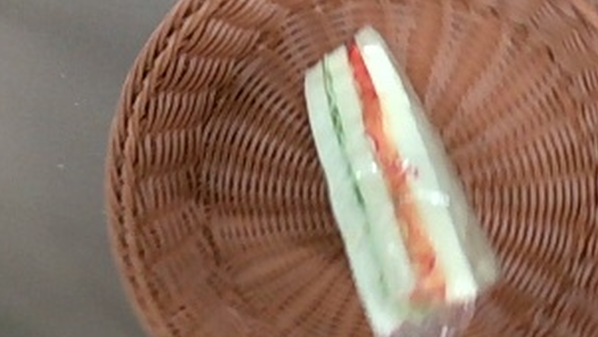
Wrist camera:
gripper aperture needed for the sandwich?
About 56mm.
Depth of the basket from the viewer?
About 405mm.
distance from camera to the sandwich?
About 335mm.
